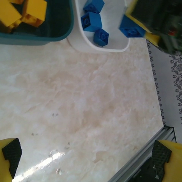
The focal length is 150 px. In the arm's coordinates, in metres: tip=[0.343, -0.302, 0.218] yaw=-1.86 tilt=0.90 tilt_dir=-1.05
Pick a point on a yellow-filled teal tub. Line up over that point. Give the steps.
Yellow-filled teal tub: at (59, 29)
Where the gripper would land: (6, 125)
Gap right in the picture: about 0.071 m
Gap up in the picture: about 0.183 m
Picture right, in the arm's axes = (cos(yaw), sin(yaw)) = (cos(-1.86), sin(-1.86)) = (-0.285, -0.958)
Picture up, in the arm's axes = (-sin(yaw), cos(yaw)) = (0.958, -0.285)
Move = gap right * picture right + gap up * picture up = 0.071 * (-0.285, -0.958) + 0.183 * (0.958, -0.285) = (0.155, -0.120) m
New position = tip + move = (0.343, -0.302) + (0.155, -0.120) = (0.498, -0.422) m
Length of the move = sqrt(0.155^2 + (-0.120)^2) = 0.196 m
Lined up to begin with (within 0.02 m)? 0.196 >= 0.02, so no
